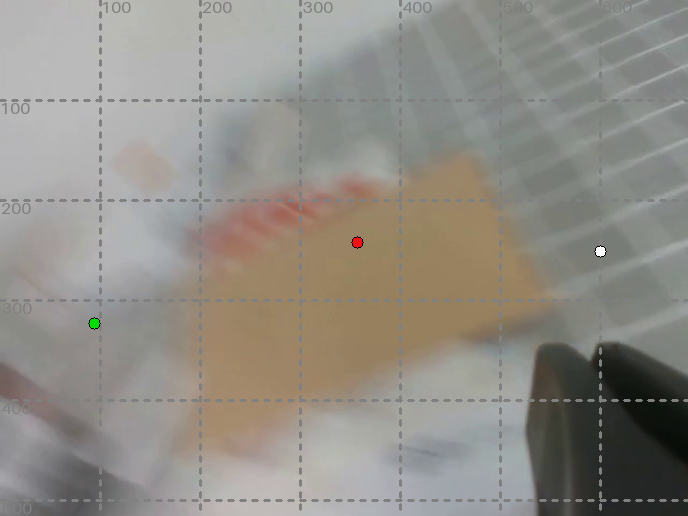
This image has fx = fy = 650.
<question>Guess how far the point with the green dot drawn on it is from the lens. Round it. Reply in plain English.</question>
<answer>It's 55cm away.</answer>
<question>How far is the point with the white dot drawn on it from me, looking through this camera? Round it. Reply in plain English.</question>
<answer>Close to 33cm.</answer>
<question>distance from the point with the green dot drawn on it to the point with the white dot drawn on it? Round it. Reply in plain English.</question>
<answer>41cm or so.</answer>
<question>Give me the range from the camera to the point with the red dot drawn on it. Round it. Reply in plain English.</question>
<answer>That's 37cm.</answer>
